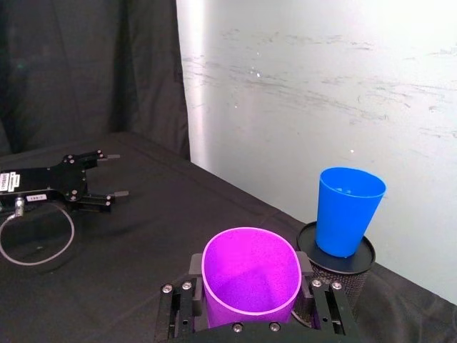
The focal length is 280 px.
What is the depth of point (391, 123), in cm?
61.4
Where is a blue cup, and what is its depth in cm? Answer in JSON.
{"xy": [358, 198], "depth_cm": 25.4}
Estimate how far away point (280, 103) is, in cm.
80.0
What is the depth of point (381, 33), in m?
0.575
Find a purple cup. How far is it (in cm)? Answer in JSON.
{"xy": [251, 271], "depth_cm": 17.0}
